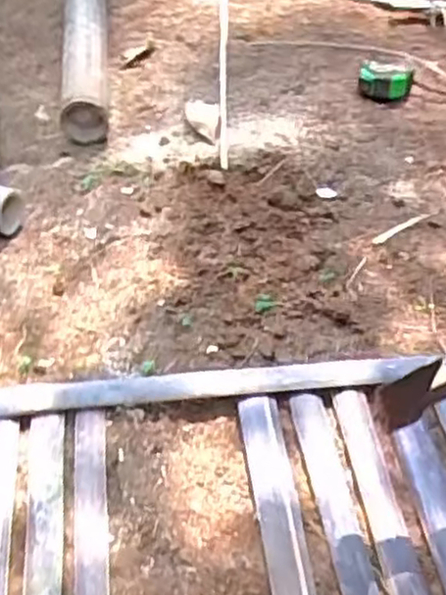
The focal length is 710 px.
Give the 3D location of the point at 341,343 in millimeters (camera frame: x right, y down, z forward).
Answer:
(123, 49, 752)

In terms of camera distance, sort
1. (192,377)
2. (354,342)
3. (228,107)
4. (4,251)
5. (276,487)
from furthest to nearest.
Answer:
1. (228,107)
2. (4,251)
3. (354,342)
4. (192,377)
5. (276,487)

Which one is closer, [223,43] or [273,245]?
[273,245]

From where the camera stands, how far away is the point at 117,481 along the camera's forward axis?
2.015 feet

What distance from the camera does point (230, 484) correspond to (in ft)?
2.028

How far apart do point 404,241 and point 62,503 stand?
1.679 feet

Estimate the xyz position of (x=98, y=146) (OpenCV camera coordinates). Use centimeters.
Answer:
(-17.7, -21.2, 100.8)

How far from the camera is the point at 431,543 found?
0.581 meters

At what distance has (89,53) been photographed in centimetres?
105.7

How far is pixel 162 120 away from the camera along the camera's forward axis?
1.071 metres

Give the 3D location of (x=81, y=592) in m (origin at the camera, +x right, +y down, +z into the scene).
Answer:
(-0.110, 0.232, 0.531)

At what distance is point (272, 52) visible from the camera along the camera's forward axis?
1230mm

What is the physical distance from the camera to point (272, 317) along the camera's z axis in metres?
0.776

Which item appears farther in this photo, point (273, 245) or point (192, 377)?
point (273, 245)

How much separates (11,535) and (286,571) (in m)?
0.230

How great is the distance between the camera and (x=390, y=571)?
55.9cm

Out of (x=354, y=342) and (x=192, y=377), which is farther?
(x=354, y=342)

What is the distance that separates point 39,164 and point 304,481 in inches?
23.59

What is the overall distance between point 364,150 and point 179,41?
17.05 inches

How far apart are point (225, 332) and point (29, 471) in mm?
258

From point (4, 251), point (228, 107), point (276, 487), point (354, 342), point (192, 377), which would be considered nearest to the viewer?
point (276, 487)

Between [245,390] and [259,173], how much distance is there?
39.6 centimetres

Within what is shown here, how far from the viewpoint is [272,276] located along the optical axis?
32.70 inches
